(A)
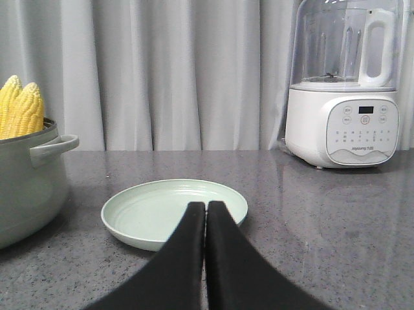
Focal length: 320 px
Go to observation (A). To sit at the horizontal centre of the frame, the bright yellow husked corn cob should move right.
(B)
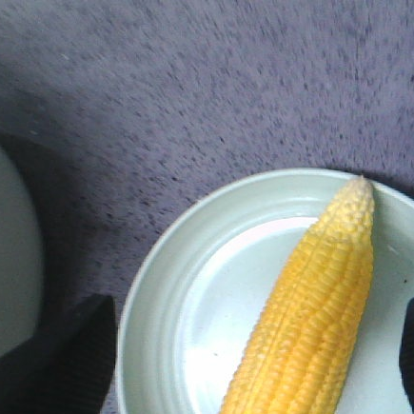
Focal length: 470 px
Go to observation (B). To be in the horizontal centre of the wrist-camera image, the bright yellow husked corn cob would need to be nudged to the left.
